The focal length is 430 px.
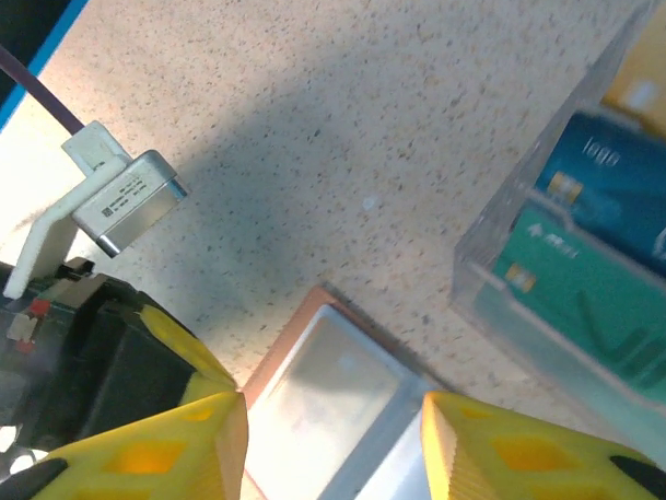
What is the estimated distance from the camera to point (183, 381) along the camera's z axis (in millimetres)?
180

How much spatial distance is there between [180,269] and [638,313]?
25.9 centimetres

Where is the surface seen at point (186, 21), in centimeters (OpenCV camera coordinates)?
(-12.9, -20.1, 37.3)

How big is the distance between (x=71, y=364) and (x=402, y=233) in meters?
0.162

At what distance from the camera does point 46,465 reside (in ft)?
0.201

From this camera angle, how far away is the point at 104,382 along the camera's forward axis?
0.552 ft

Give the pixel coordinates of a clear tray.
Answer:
[501,316]

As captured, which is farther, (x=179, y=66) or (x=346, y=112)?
(x=179, y=66)

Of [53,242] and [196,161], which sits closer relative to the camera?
[53,242]

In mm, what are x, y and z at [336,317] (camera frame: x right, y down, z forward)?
(2, 35, 221)

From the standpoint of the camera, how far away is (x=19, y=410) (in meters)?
0.142

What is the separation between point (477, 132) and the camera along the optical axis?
0.222 meters

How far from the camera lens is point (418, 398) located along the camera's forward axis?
19.2 cm

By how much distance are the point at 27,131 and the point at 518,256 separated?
520mm

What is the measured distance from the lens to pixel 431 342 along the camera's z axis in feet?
0.671

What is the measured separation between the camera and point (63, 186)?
0.397 meters

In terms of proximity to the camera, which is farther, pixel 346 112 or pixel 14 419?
pixel 346 112

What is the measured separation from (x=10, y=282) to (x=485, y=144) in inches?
8.54
